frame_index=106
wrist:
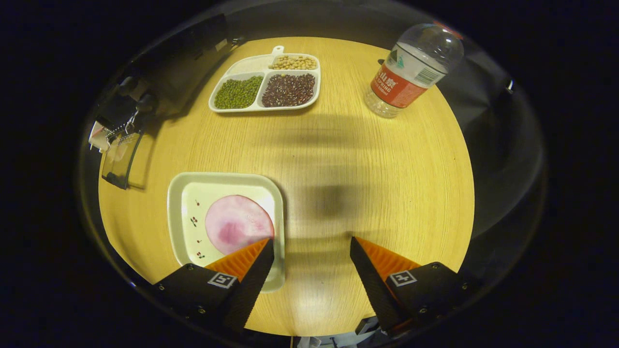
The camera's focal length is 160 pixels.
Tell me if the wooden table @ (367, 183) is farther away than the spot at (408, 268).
Yes.
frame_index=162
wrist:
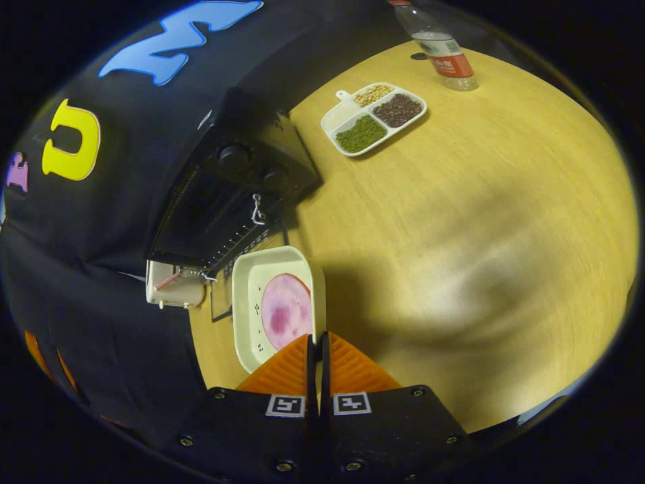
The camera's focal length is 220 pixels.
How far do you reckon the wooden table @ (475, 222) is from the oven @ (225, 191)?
31.4 cm or so.
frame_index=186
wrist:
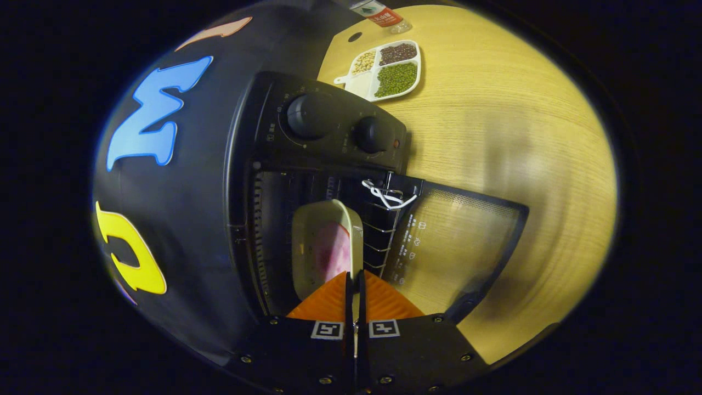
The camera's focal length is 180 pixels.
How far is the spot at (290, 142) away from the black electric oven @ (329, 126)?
Straight line: 3.1 cm.
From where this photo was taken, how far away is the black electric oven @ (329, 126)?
That's 11.3 cm.
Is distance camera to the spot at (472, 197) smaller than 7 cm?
No.
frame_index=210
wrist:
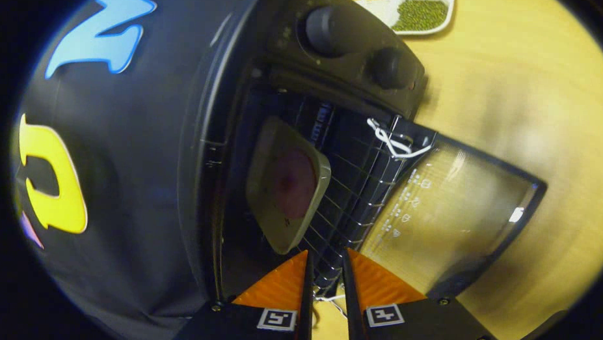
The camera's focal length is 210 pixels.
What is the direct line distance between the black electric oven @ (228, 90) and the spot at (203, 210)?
My estimate is 7.5 cm.
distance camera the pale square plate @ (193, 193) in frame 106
Around 15.3 cm.
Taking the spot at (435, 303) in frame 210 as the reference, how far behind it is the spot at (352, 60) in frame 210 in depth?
5.5 cm.
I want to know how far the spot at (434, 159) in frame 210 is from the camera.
Estimated at 18.1 cm.
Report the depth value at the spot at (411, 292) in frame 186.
It's about 21.6 cm away.
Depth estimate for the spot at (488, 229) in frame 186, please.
That's 14.6 cm.
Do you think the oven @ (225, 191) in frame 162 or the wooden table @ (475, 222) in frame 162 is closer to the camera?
the wooden table
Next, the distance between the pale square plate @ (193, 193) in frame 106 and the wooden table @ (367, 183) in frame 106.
roughly 21.3 cm
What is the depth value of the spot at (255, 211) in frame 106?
Roughly 15.0 cm from the viewpoint.
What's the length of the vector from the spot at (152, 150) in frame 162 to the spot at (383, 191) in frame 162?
approx 58.7 cm
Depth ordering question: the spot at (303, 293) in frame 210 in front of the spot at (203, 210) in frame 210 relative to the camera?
Yes.
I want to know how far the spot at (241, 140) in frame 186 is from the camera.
Maybe 8.1 cm.
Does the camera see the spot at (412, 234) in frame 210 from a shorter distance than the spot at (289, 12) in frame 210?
No.
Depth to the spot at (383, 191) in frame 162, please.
The camera is 25.1 cm from the spot at (383, 191) in frame 162.
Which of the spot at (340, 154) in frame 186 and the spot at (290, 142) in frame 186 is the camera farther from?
Probably the spot at (340, 154) in frame 186.
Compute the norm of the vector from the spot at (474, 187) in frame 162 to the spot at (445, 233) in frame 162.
roughly 6.7 cm
